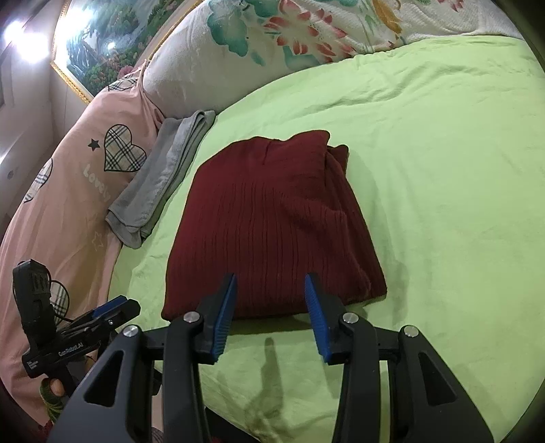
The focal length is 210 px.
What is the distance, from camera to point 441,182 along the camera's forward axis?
155 millimetres

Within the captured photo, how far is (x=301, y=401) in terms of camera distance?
0.129m

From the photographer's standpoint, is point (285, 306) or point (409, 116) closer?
point (285, 306)

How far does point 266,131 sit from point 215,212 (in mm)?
269

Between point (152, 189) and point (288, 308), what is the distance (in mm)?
545

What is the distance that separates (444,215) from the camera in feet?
0.455

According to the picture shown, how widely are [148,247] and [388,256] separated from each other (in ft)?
1.650

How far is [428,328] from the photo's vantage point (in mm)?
105

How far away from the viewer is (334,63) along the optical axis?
40.3 cm

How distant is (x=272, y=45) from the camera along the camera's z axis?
1.358 feet

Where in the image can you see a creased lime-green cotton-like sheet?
(442, 170)

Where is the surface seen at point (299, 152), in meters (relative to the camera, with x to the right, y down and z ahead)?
(0.036, -0.083, 0.234)

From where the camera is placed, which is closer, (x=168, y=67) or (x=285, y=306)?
(x=285, y=306)

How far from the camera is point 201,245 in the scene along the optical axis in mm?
204

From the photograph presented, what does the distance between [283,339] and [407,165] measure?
0.229 metres

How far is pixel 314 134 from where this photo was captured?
24.8 centimetres

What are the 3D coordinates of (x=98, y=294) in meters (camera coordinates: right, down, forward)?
(-0.528, 0.221, 0.460)

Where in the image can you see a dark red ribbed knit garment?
(272,222)

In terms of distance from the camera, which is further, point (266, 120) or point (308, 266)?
point (266, 120)

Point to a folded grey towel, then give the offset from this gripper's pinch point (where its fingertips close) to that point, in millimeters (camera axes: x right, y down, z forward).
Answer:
(163,177), offset (-308, -170, 420)

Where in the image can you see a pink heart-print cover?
(68,190)
